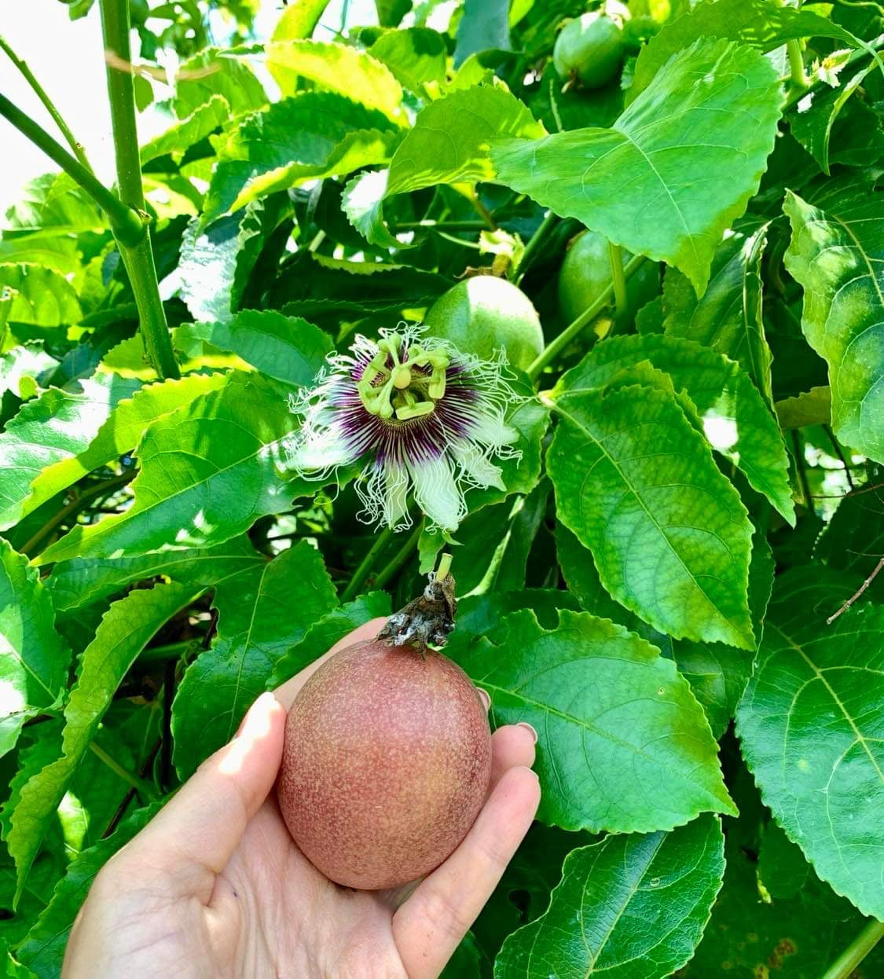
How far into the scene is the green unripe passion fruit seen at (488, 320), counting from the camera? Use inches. About 20.3 inches
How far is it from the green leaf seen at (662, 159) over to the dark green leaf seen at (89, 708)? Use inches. About 10.2 inches
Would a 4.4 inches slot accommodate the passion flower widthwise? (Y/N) Y
